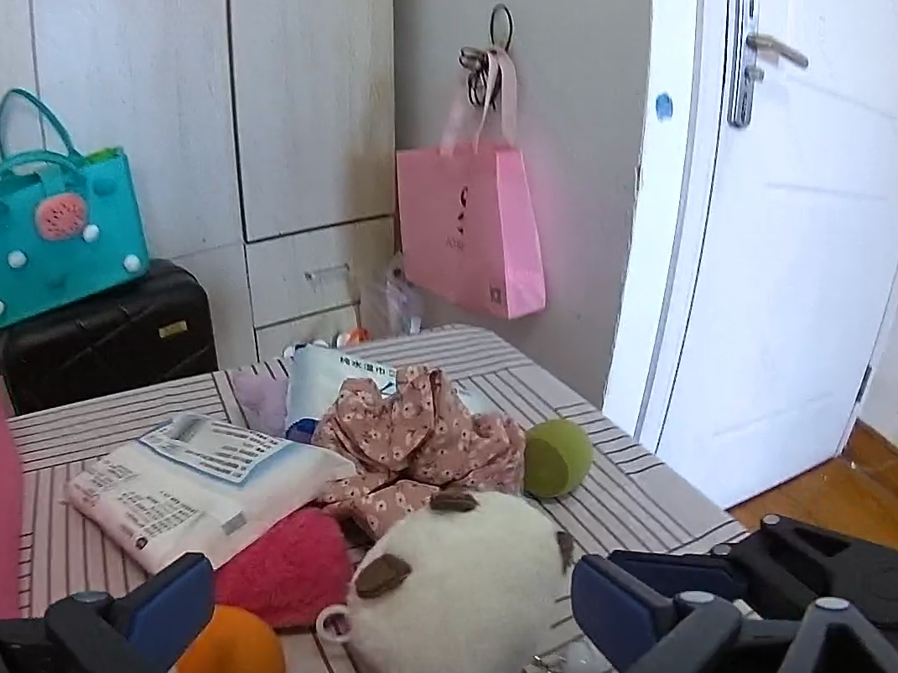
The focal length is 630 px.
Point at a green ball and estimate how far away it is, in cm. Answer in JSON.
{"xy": [557, 458], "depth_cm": 30.8}
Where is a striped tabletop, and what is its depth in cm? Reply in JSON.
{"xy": [645, 487], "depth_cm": 33.3}
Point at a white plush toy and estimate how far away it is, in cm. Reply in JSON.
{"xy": [460, 596], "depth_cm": 19.4}
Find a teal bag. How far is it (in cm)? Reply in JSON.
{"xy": [49, 244], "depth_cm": 80.5}
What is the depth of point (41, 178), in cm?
77.1
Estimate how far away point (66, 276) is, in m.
0.844
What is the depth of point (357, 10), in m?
1.040
